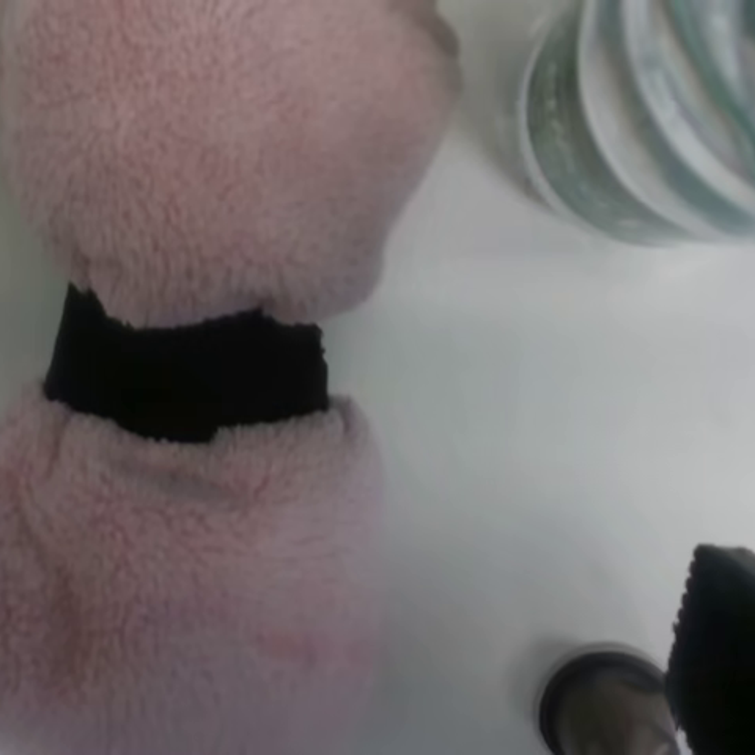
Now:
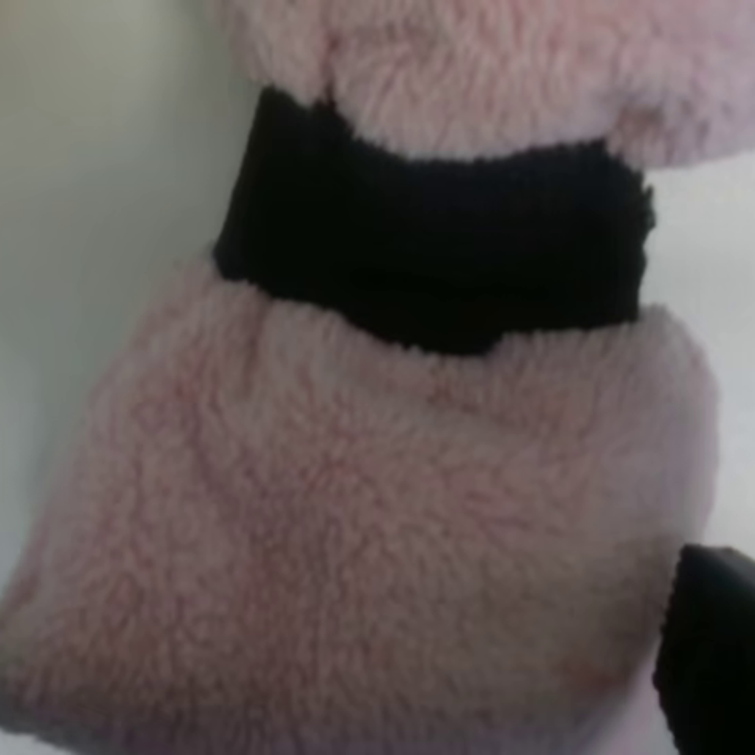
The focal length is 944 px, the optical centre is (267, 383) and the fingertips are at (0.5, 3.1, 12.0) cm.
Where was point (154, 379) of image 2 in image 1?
out of view
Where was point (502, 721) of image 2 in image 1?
[219, 677]
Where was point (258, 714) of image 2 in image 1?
[57, 678]
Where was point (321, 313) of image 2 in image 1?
[100, 421]
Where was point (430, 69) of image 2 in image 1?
[130, 284]
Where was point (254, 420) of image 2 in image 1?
[51, 494]
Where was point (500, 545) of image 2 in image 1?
[204, 564]
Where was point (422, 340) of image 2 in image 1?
[168, 434]
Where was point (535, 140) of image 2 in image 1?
[207, 316]
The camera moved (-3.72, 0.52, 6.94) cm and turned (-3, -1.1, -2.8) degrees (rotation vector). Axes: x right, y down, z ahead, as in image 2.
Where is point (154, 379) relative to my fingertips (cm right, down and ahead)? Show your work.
Match in image 1: out of view, so can't triangulate
Depth by eye ≈ 12.1 cm
Right of the camera = (x - centre x) × depth / focal length = (154 - 267) × 12.1 / 944 = -1.4 cm
Down from the camera = (y - centre y) × depth / focal length = (379 - 383) × 12.1 / 944 = -0.1 cm
Offset = (right, down, depth) - fingertips = (-1.4, -0.1, 12.1) - (0.5, 3.1, 12.0) = (-1.9, -3.2, 0.1) cm
Between the fingers? no
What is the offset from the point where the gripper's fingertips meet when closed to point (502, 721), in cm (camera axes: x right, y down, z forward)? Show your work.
Match in image 1: (219, 677)
Lens distortion: small
With the camera's turn undone = (219, 677) rotated by (3, 1.1, 2.8) degrees = (225, 621)
Shift in x = 225 - 502 = -277 px
Pixels from centre = 225 - 267 = -42 px
Depth = (focal length × move right - pixels from centre × move ahead) / shift = (944 × (-3.72) - (-42) × 6.94) / (-277) = (-3511.68 - (-291.48)) / (-277) = -3220.2 / (-277) = 11.6 cm
Right of the camera = (x - centre x) × depth / focal length = (502 - 267) × 11.6 / 944 = 2.9 cm
Down from the camera = (y - centre y) × depth / focal length = (721 - 383) × 11.6 / 944 = 4.2 cm
Offset = (right, down, depth) - fingertips = (2.9, 4.2, 11.6) - (0.5, 3.1, 12.0) = (2.4, 1.1, -0.4) cm
Between the fingers? maybe
